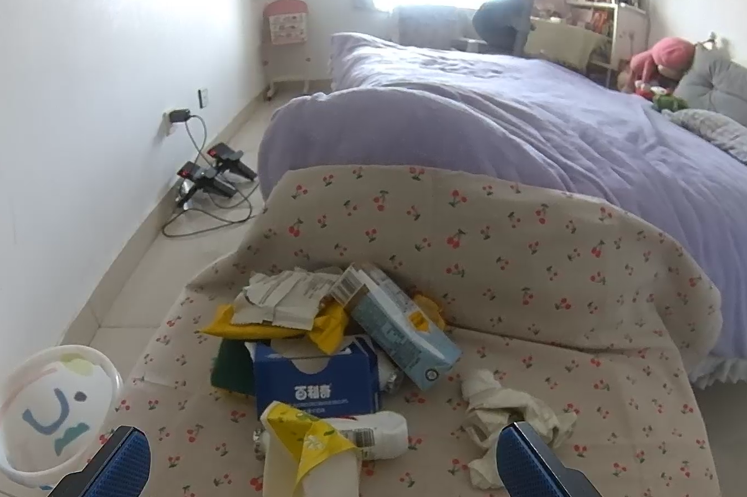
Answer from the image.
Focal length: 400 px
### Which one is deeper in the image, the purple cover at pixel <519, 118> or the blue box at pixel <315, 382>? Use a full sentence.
Of the blue box at pixel <315, 382> and the purple cover at pixel <519, 118>, the more remote from the camera is the purple cover.

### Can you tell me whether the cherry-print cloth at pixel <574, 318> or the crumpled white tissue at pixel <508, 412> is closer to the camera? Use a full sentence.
Out of the cherry-print cloth at pixel <574, 318> and the crumpled white tissue at pixel <508, 412>, closest to the camera is the crumpled white tissue.

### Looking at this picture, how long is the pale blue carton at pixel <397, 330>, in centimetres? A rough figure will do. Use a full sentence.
At its longest, the pale blue carton at pixel <397, 330> measures roughly 12 cm.

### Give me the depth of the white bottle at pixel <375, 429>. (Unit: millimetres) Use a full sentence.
The white bottle at pixel <375, 429> sits 275 mm from the camera.

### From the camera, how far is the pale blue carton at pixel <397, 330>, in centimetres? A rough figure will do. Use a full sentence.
The pale blue carton at pixel <397, 330> appears at a camera distance of 31 cm.

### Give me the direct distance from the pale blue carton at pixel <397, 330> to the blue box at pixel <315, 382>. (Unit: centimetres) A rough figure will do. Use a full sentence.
A string stretched from the pale blue carton at pixel <397, 330> to the blue box at pixel <315, 382> would measure 8 cm.

